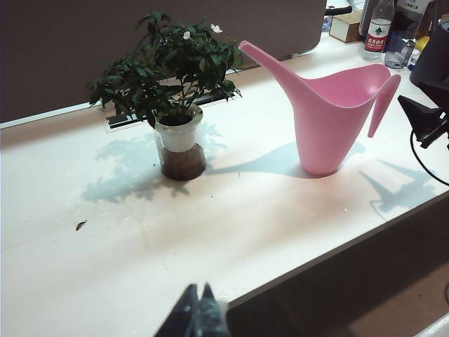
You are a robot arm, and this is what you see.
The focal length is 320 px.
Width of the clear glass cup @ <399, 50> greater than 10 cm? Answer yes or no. no
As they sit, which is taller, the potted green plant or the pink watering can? It's the potted green plant.
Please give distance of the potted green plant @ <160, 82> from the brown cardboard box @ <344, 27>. Around 101.1 cm.
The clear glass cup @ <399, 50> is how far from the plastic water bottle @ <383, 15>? About 12.8 cm, straight-line.
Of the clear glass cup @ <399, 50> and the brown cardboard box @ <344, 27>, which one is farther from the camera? The brown cardboard box is the more distant one.
